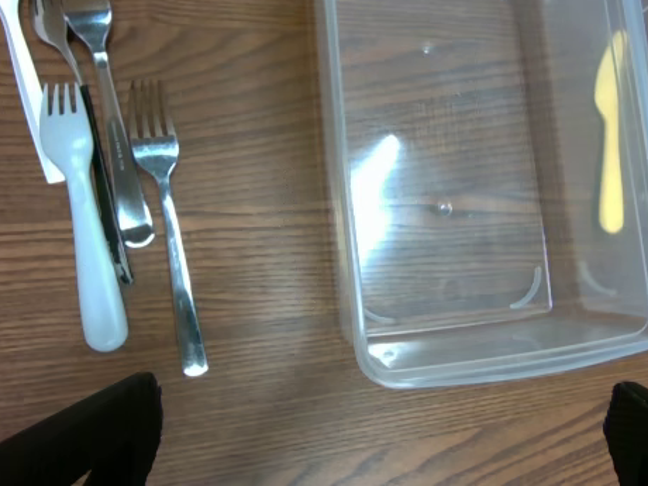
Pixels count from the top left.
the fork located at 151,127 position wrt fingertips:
Left 14.2 centimetres, up 0.9 centimetres, forward 20.6 centimetres.
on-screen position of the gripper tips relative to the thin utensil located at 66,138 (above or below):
Below.
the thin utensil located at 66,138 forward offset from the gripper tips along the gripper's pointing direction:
18.4 centimetres.
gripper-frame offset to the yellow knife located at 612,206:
Right 14.7 centimetres, down 4.2 centimetres, forward 20.3 centimetres.
